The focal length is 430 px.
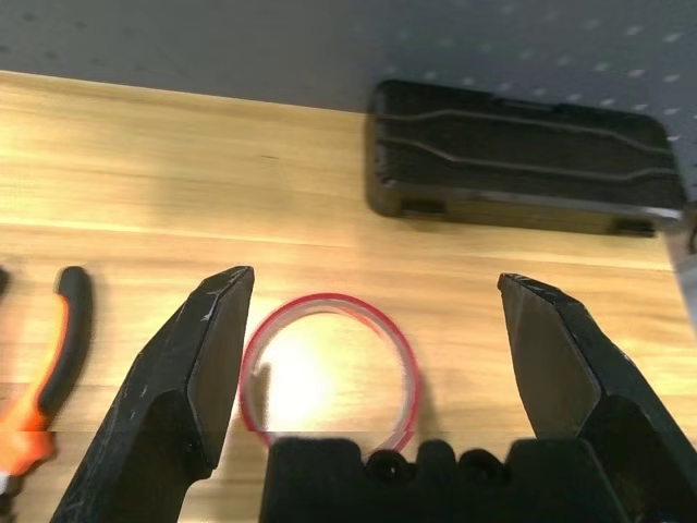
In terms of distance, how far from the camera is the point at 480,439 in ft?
0.712

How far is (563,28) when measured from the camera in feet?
0.765

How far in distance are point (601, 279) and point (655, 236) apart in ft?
0.186

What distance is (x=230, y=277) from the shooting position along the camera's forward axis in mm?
113

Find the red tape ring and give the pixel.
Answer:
(329, 376)

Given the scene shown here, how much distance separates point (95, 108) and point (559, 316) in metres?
0.281

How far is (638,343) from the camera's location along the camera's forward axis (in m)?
0.254

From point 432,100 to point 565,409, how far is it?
21.7 cm

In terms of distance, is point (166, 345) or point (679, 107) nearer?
point (166, 345)

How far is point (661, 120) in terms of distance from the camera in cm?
29.9

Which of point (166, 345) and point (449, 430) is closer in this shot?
point (166, 345)

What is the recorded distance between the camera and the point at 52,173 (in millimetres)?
242

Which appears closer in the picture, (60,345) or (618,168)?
(60,345)

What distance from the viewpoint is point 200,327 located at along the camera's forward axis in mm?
91

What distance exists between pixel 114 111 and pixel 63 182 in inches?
2.19

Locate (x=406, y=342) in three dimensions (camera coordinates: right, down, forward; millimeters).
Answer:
(36, 42, 227)

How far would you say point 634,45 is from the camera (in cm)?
24.3

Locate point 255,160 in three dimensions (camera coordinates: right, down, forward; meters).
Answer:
(-0.052, -0.063, 0.264)
